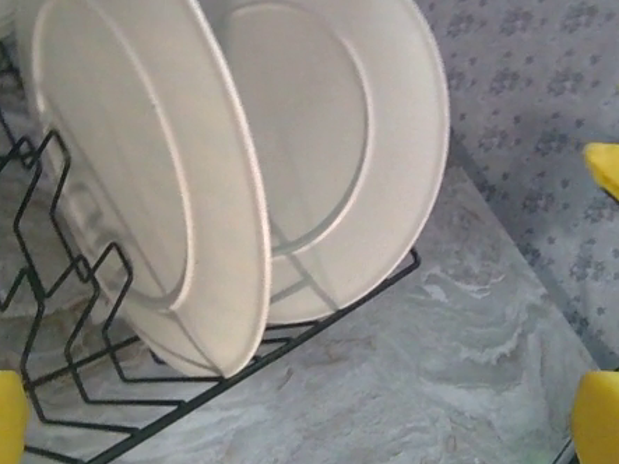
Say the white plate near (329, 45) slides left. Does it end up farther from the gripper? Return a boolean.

False

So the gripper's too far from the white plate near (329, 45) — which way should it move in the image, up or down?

up

